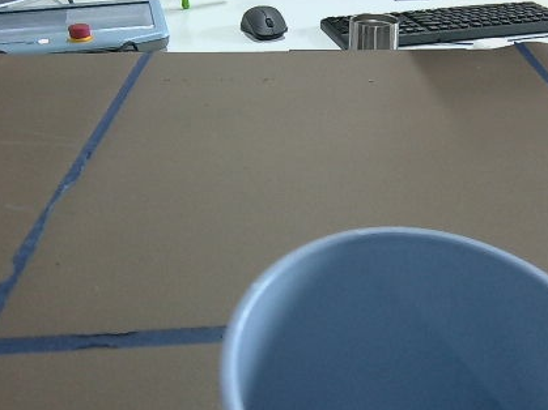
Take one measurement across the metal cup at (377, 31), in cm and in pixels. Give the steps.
Real size ≈ 5.5 cm
Edges: (349, 31), (398, 31)
Apparent size = 398 - 349 = 49 px
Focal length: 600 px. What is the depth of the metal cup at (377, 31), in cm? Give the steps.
Depth = focal length * real size / apparent size = 600 * 5.5 / 49 = 67.3 cm
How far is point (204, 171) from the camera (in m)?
0.420
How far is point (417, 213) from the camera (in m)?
0.379
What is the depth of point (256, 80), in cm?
57.2
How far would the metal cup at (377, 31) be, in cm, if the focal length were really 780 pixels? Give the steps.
Depth = focal length * real size / apparent size = 780 * 5.5 / 49 = 87.6 cm
